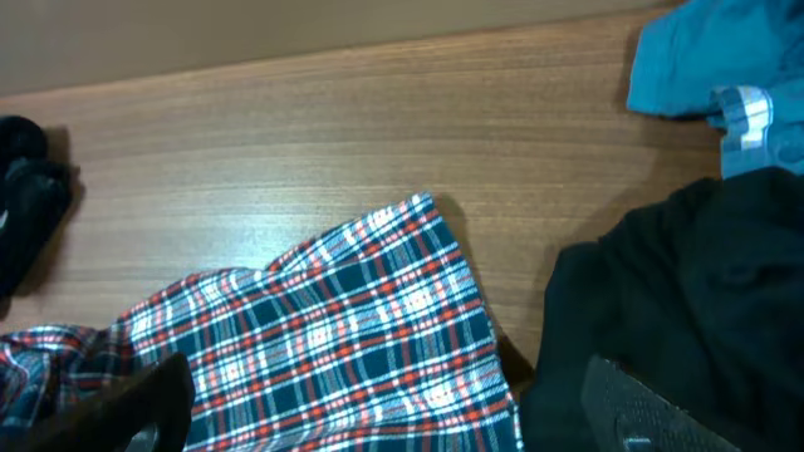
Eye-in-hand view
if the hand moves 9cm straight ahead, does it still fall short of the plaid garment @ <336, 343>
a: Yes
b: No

a

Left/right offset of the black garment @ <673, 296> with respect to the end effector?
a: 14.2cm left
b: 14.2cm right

b

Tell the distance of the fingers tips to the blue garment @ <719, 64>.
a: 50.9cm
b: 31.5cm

b

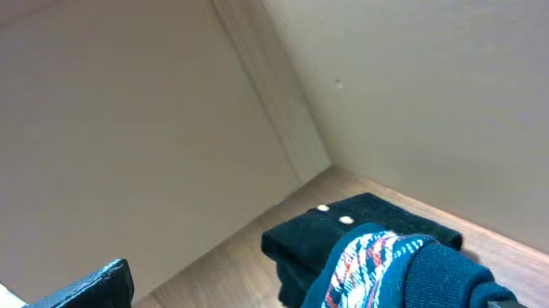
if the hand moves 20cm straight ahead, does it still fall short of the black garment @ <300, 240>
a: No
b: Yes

b

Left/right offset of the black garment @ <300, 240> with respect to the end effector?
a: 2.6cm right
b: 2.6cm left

a

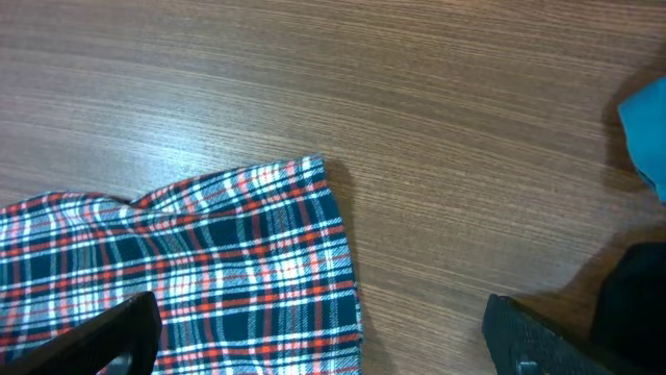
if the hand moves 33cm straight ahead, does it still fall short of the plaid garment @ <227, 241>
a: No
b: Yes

a

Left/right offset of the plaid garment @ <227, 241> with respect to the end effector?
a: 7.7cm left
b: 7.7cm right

a

